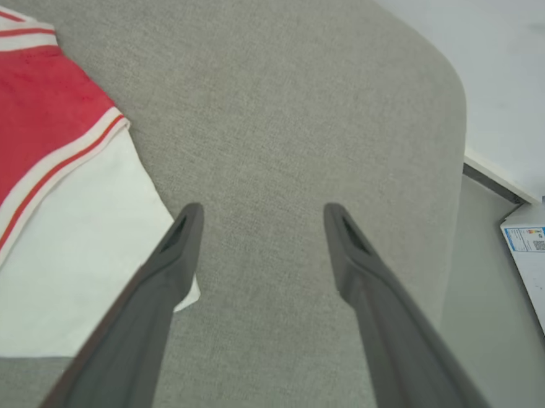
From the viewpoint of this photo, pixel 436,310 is 29.1 centimetres away.
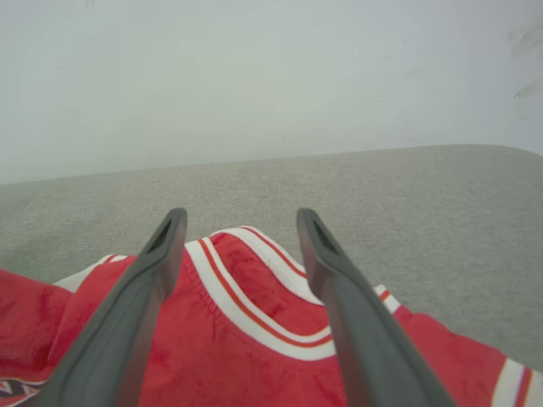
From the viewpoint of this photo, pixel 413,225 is 25.7 centimetres away.
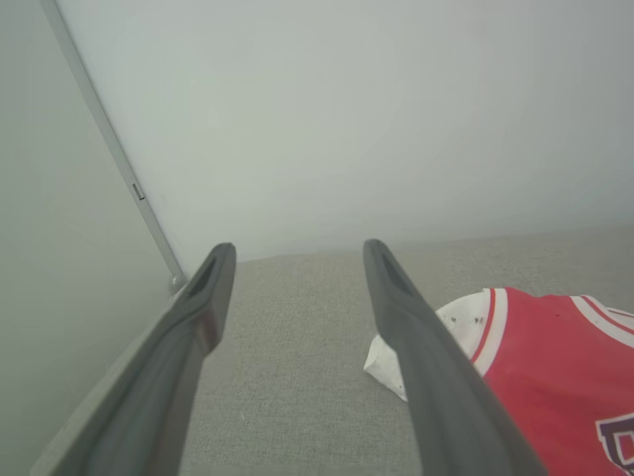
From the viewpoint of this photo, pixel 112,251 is 60.6 centimetres away.
